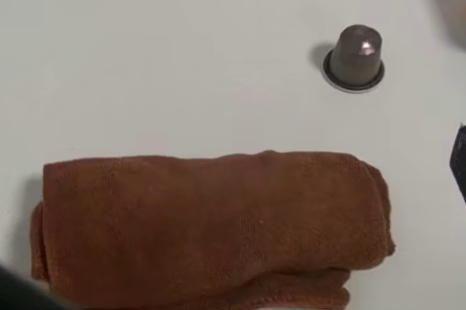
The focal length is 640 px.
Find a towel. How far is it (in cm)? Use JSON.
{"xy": [207, 233], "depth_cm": 28.3}
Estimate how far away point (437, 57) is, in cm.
38.2
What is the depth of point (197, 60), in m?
0.391
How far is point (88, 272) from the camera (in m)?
0.279
